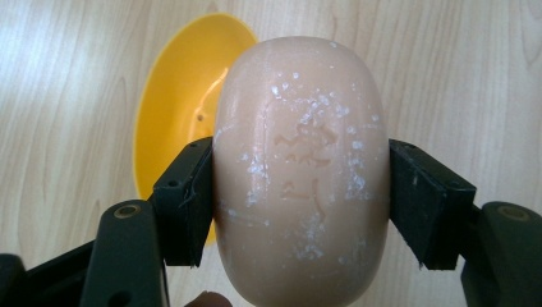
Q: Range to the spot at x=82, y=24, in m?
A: 0.23 m from the camera.
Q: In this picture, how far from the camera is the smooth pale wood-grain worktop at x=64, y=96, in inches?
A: Roughly 9 in.
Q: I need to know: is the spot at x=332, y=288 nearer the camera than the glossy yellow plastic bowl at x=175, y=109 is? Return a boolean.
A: true
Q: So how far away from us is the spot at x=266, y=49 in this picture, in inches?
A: The spot at x=266, y=49 sits about 3 in away.
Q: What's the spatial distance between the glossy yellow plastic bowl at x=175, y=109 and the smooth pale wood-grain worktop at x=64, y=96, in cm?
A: Straight line: 13 cm.
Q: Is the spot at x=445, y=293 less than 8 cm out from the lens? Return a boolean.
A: false
